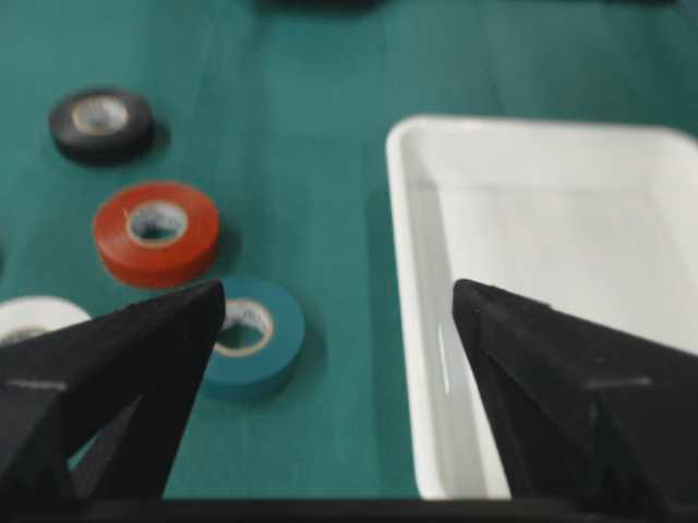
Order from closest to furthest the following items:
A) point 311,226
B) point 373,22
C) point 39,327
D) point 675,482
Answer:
point 675,482 → point 39,327 → point 311,226 → point 373,22

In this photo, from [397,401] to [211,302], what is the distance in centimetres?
24.1

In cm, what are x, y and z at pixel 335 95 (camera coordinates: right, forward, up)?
(-0.7, 56.0, 14.0)

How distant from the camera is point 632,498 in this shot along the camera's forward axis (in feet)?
0.256

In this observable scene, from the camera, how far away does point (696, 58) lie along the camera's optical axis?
0.647 m

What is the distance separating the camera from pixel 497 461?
1.160 ft

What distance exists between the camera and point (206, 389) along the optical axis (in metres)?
0.362

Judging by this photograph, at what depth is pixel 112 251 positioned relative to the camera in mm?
405

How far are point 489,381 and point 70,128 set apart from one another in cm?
42.7

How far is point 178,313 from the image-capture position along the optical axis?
127 millimetres

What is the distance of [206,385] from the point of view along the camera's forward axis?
359 mm

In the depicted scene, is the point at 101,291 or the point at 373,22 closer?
the point at 101,291

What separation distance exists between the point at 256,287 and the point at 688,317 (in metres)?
0.258

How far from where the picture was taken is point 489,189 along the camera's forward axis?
492 millimetres

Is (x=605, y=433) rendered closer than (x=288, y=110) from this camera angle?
Yes

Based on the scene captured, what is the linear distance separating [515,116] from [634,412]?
51.1 cm

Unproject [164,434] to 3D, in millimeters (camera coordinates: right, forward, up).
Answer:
(-32, 125, -29)
